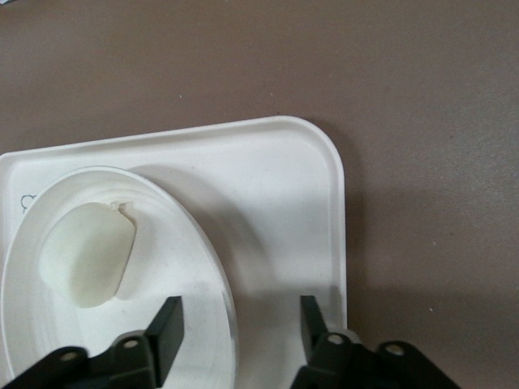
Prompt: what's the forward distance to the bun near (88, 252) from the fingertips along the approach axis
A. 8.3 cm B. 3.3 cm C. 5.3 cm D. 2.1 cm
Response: D

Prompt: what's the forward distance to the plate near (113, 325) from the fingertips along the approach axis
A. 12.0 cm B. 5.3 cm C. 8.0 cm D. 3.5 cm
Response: B

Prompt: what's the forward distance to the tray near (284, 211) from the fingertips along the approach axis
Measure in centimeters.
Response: 1.2 cm

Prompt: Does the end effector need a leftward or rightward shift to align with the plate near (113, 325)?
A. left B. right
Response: A

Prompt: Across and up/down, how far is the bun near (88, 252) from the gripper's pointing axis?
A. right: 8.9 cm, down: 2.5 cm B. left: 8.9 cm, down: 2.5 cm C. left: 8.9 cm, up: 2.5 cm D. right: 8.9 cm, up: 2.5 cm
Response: C

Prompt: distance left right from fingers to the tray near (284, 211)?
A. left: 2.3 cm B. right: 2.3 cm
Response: B

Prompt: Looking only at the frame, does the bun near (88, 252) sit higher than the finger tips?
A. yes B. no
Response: A

